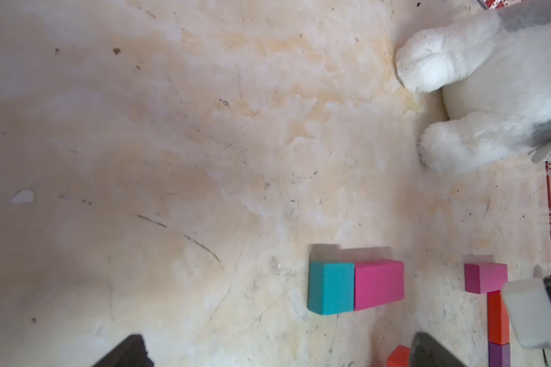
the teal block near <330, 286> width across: 1.2 in
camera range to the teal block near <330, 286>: 6.9 in
